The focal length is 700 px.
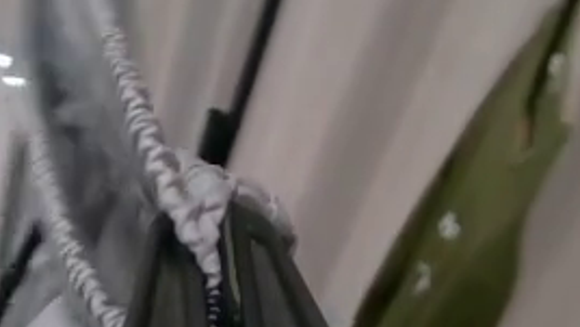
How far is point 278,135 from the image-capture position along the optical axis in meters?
1.667

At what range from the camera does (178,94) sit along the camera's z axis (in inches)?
72.93

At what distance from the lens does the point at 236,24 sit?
1.686m

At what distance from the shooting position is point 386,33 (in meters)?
1.440

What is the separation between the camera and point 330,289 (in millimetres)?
1592

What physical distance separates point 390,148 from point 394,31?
0.222 m

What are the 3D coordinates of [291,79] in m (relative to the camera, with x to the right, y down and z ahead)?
(-0.005, -0.185, 1.624)

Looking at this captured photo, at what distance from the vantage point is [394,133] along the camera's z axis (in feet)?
4.779

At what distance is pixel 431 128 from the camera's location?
1393 mm

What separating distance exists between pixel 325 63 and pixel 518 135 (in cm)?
97.3

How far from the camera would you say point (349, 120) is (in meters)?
1.515

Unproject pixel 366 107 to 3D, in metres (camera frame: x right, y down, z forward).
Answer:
(0.146, -0.109, 1.485)

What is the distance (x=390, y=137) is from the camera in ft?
4.792

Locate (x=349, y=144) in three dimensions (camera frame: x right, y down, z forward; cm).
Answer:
(11.6, -3.7, 152.0)

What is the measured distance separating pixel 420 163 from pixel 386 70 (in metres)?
0.194
